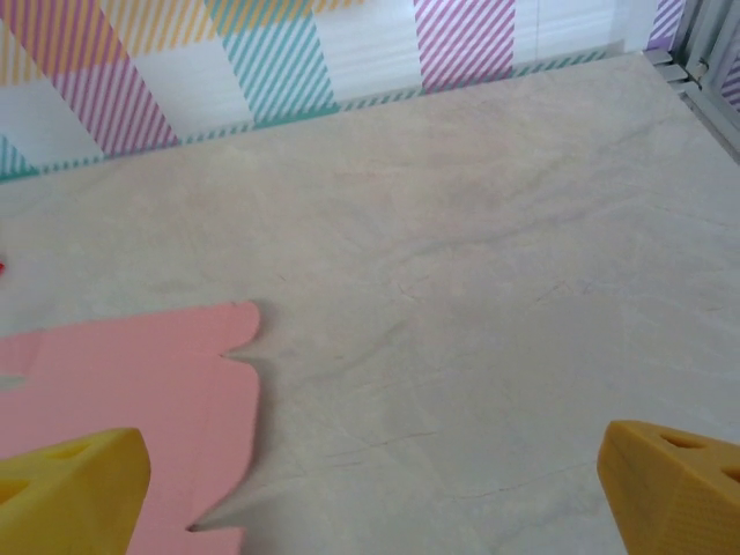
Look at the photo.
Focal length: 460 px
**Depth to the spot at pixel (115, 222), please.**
About 40.2 centimeters.

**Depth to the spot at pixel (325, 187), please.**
About 37.5 centimeters.

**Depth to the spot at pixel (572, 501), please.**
About 20.9 centimeters.

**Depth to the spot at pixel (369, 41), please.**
About 40.9 centimeters.

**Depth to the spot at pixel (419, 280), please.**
About 30.1 centimeters.

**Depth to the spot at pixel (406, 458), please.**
About 23.5 centimeters.

